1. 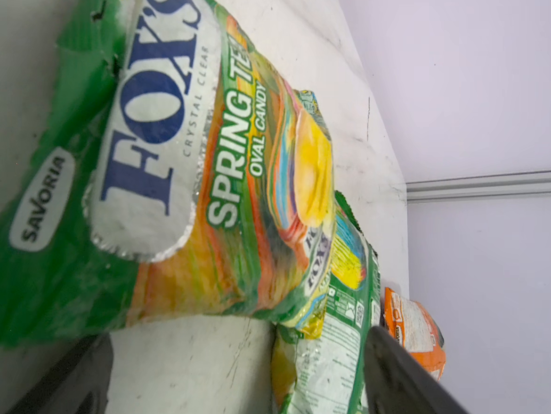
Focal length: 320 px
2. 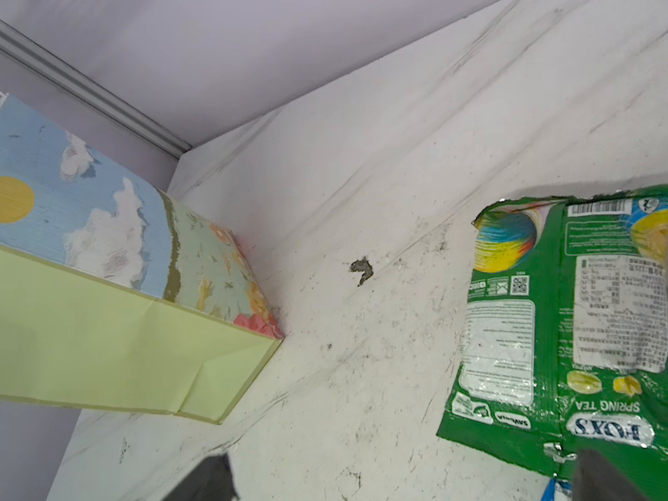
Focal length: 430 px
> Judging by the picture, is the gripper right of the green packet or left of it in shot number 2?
left
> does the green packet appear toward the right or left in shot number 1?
left
